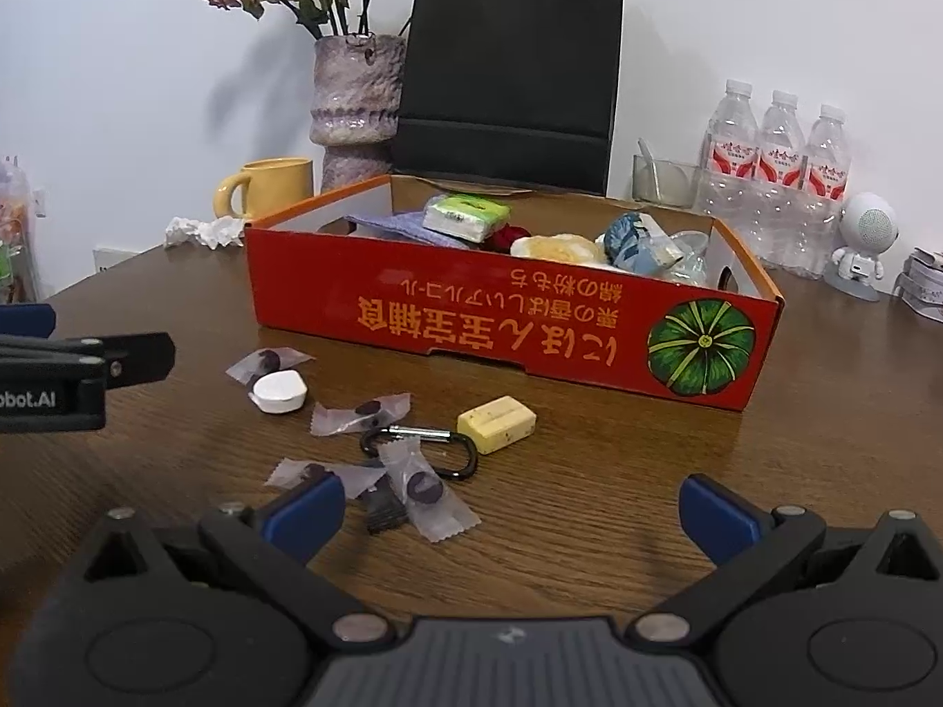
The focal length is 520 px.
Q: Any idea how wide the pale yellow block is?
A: Close to 23 millimeters.
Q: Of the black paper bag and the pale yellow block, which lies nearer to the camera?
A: the pale yellow block
